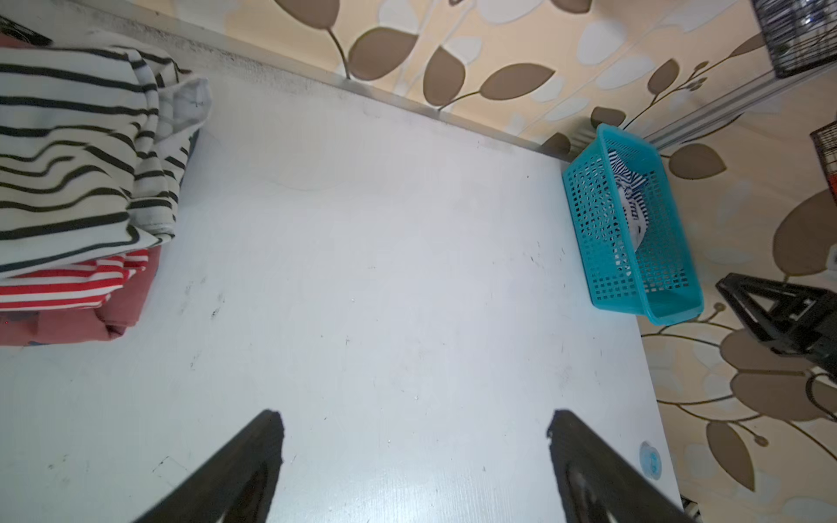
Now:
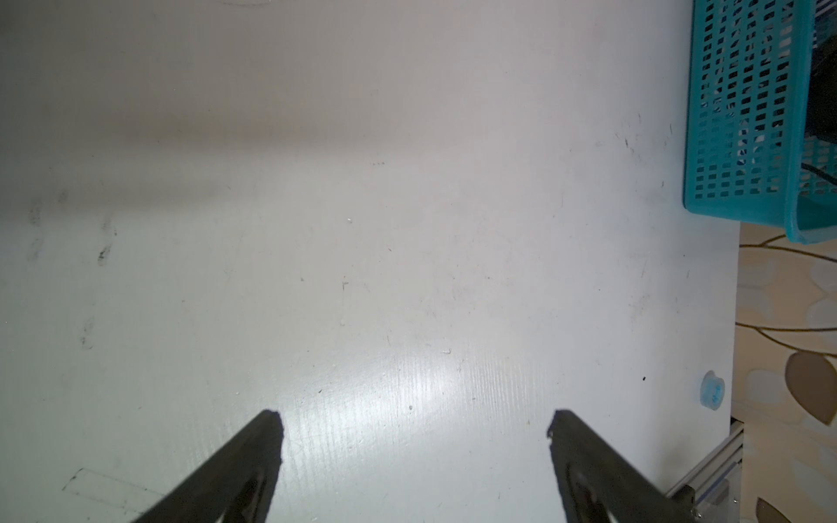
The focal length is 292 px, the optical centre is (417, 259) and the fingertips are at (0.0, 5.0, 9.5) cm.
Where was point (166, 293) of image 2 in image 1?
[242, 338]
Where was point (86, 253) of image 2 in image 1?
[206, 311]
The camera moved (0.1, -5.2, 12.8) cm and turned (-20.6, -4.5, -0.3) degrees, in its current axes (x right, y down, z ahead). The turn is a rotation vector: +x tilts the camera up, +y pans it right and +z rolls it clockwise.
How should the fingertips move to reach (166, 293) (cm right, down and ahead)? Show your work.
In image 1: (242, 338)
Lens distortion: small
With the camera's turn undone = (242, 338) rotated by (20.6, 4.5, 0.3) degrees = (276, 229)
Parallax in x = 276 - 166 = 110 px
Pixels from centre = 276 - 417 = -141 px
Depth = (focal length * move right - pixels from centre * move ahead) / parallax = (292 * 0.1 - (-141) * 12.8) / 110 = (29.2 - (-1804.8)) / 110 = 1834 / 110 = 16.7 cm
Right of the camera = (x - centre x) * depth / focal length = (166 - 417) * 16.7 / 292 = -14.4 cm
Down from the camera = (y - centre y) * depth / focal length = (293 - 259) * 16.7 / 292 = 1.9 cm
From the fingertips = (right, down, depth) - fingertips = (-14.4, 1.9, 16.7) - (0.0, 5.0, 9.5) = (-14.4, -3.1, 7.2) cm
Would closing now pinch that exact spot? no
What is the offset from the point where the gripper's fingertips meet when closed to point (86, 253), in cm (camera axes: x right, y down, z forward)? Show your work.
In image 1: (206, 311)
Lens distortion: small
With the camera's turn undone = (206, 311) rotated by (20.6, 4.5, 0.3) degrees = (239, 204)
Parallax in x = 239 - 86 = 153 px
Pixels from centre = 239 - 417 = -178 px
Depth = (focal length * move right - pixels from centre * move ahead) / parallax = (292 * 0.1 - (-178) * 12.8) / 153 = (29.2 - (-2278.4)) / 153 = 2307.6 / 153 = 15.1 cm
Right of the camera = (x - centre x) * depth / focal length = (86 - 417) * 15.1 / 292 = -17.1 cm
Down from the camera = (y - centre y) * depth / focal length = (253 - 259) * 15.1 / 292 = -0.3 cm
From the fingertips = (right, down, depth) - fingertips = (-17.1, -0.3, 15.1) - (0.0, 5.0, 9.5) = (-17.1, -5.3, 5.6) cm
Would closing now pinch that exact spot? no
